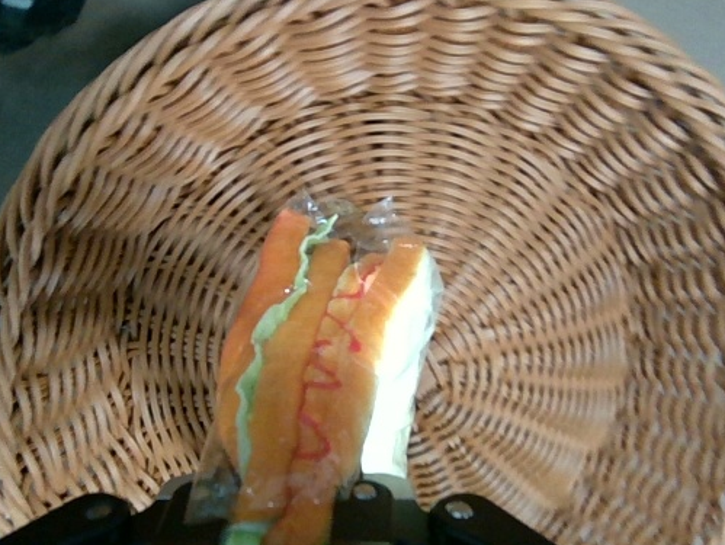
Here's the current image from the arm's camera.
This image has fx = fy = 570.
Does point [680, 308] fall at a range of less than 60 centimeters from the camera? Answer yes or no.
Yes.
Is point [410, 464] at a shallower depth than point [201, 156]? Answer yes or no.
No.
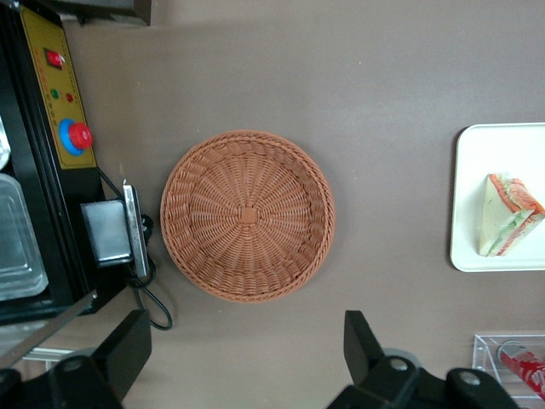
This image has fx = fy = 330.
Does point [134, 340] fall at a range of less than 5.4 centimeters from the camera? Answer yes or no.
No.
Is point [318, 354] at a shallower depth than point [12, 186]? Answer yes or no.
No.
